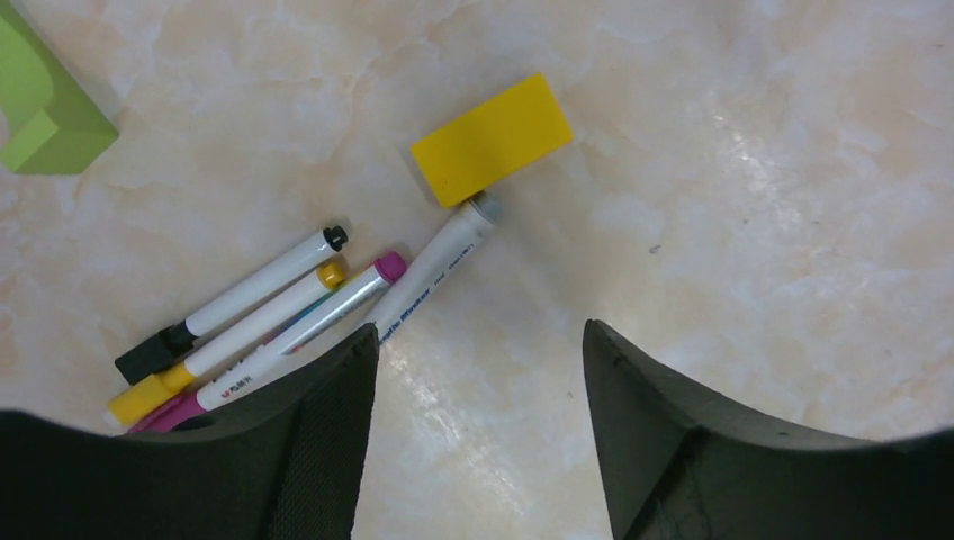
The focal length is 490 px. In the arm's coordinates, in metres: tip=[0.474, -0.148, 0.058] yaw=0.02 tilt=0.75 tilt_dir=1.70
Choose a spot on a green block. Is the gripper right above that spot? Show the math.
Green block: pixel (39, 113)
Where the gripper would land: (494, 309)
Error right in the image ≈ -0.150 m
Error up in the image ≈ 0.069 m
Image right, in the arm's axes = (cos(yaw), sin(yaw)) = (cos(0.02), sin(0.02)) = (1.000, 0.020)
Image up, in the arm's axes = (-sin(yaw), cos(yaw)) = (-0.020, 1.000)
Move = error right × image right + error up × image up = -0.150 × (1.000, 0.020) + 0.069 × (-0.020, 1.000) = (-0.151, 0.066) m
Goal = tip + move = (0.474, -0.148) + (-0.151, 0.066) = (0.323, -0.082) m
Length of the move = √((-0.151)² + 0.066²) = 0.165 m
Lined up (within 0.02 m)? 0.165 ≥ 0.02, so no
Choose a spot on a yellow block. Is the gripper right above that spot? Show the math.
Yellow block: pixel (492, 138)
Where the gripper would land: (494, 309)
Error right in the image ≈ 0.000 m
Error up in the image ≈ 0.061 m
Image right, in the arm's axes = (cos(yaw), sin(yaw)) = (cos(0.02), sin(0.02)) = (1.000, 0.020)
Image up, in the arm's axes = (-sin(yaw), cos(yaw)) = (-0.020, 1.000)
Move = error right × image right + error up × image up = 0.000 × (1.000, 0.020) + 0.061 × (-0.020, 1.000) = (-0.001, 0.061) m
Goal = tip + move = (0.474, -0.148) + (-0.001, 0.061) = (0.473, -0.087) m
Length of the move = √((-0.001)² + 0.061²) = 0.061 m
Lined up (within 0.02 m)? 0.061 ≥ 0.02, so no
